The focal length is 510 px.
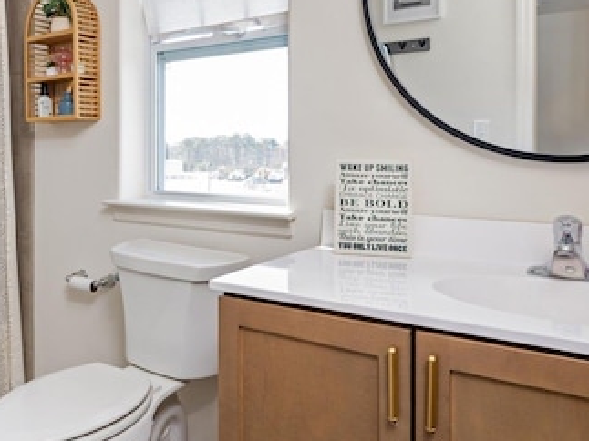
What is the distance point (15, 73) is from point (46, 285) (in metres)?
0.93

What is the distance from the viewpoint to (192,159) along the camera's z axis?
1.87 metres

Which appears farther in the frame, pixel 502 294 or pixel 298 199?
pixel 298 199

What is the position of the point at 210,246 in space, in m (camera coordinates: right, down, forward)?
(-0.28, 0.08, 1.66)

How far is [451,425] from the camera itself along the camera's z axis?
34.9 inches

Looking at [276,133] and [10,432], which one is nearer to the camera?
[10,432]

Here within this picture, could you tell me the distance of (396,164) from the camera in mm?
1351

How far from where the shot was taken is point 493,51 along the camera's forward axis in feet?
4.09

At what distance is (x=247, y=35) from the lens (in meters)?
1.70

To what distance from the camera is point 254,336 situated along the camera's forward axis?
40.8 inches

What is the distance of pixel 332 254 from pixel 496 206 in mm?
403

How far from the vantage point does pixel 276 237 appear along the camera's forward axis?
1.55 meters

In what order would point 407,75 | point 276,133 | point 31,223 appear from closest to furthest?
point 407,75 → point 276,133 → point 31,223

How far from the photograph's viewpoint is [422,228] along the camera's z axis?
1351 mm

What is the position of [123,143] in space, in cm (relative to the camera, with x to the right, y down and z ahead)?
(-64, -29, 181)

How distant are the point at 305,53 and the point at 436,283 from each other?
28.9 inches

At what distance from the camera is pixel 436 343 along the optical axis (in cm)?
88

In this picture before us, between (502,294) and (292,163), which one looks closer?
(502,294)

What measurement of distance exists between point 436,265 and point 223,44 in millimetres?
1046

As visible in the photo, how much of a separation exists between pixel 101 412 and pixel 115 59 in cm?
120

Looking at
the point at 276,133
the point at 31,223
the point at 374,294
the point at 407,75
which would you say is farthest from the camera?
the point at 31,223

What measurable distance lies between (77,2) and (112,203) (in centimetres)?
77

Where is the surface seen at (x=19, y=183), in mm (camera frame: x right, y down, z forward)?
(-1204, -162, 2086)
